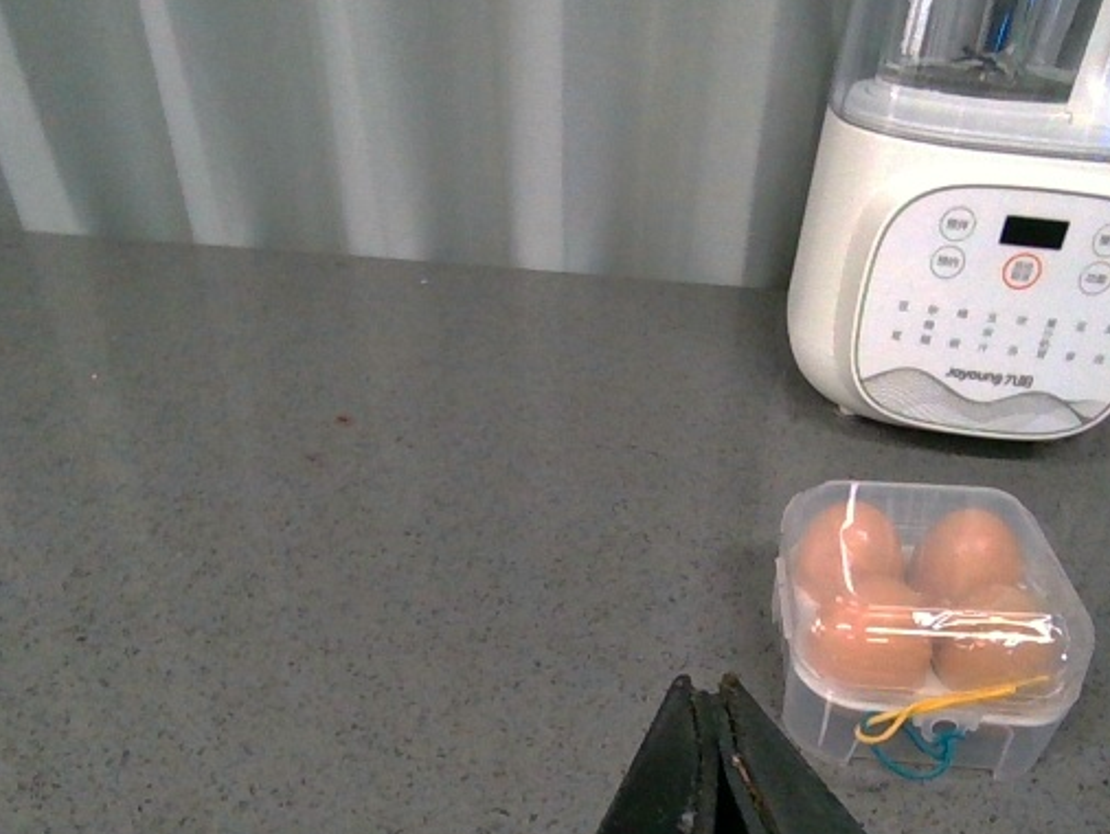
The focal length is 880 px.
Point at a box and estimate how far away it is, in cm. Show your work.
Position in the image: (929, 600)
Edge pixels: (780, 623), (1091, 641)
Apparent span = √((1091 − 780)² + (641 − 623)²) = 312 px
True span ≈ 10.0 cm
Depth = focal length × true span ÷ apparent span = 880 × 10.0 ÷ 312 = 28.2 cm
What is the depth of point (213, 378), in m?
0.545
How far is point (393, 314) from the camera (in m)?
0.649
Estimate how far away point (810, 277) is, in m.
0.514
